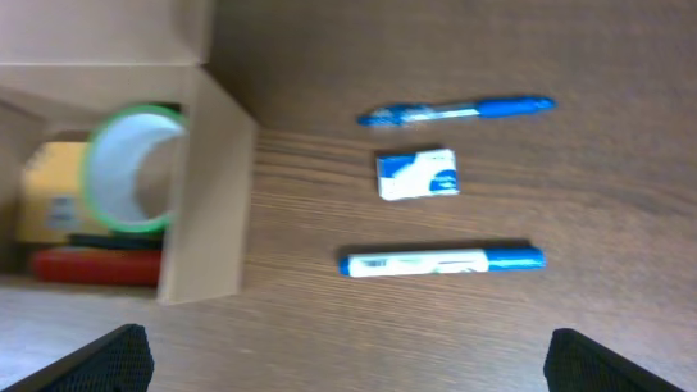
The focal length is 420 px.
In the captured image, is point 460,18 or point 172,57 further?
point 460,18

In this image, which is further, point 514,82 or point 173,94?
point 514,82

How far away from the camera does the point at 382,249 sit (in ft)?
1.007

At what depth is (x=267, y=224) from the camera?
32.0 centimetres

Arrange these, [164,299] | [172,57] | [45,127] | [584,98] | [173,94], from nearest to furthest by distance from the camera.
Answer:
[164,299]
[172,57]
[173,94]
[584,98]
[45,127]

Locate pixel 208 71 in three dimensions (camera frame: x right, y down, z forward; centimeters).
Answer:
(-11.7, -10.5, 34.7)

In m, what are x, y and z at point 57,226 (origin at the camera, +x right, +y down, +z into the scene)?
(-0.228, 0.024, 0.323)

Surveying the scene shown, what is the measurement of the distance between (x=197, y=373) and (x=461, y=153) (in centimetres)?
25.6

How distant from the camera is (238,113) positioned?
0.972 feet

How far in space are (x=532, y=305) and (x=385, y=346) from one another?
10.7cm

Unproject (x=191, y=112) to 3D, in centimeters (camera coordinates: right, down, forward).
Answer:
(-8.7, -4.7, 23.1)

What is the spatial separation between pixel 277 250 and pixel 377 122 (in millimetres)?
123

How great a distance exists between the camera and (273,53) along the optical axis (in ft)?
1.123

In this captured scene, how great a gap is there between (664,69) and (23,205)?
504 millimetres

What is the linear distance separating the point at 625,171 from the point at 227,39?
327mm

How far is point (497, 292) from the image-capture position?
292 millimetres

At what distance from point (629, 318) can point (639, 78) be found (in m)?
0.173

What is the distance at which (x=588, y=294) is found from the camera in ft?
0.936

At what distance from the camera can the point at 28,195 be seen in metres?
0.331

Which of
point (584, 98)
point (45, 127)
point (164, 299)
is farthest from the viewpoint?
point (45, 127)

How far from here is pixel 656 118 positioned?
0.977 feet

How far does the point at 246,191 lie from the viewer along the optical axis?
0.320m
